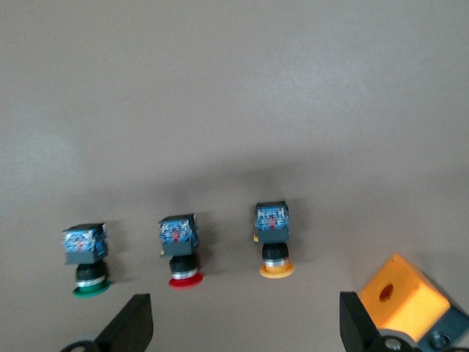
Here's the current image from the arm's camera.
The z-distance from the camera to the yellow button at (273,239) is 13.3 inches.
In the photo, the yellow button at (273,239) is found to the right of the gripper.
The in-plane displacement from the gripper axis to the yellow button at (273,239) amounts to 0.8 inches to the right and 0.8 inches down.
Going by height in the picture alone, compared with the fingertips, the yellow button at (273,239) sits higher.
